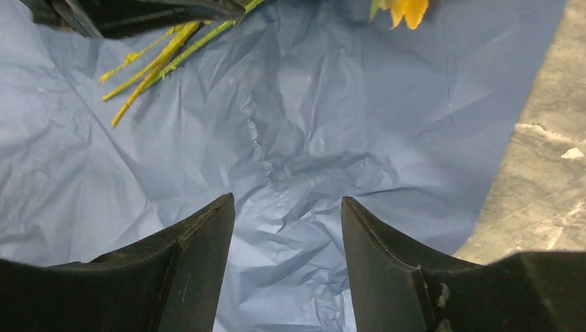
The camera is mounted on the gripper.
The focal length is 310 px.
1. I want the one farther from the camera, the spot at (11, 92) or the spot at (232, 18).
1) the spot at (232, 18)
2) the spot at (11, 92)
2
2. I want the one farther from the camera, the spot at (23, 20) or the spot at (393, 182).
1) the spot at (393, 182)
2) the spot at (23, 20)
2
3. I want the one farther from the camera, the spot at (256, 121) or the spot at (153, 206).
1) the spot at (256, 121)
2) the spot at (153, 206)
2
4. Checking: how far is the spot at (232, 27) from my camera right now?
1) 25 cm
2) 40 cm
1
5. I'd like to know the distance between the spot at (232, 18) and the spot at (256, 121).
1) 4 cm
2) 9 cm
2
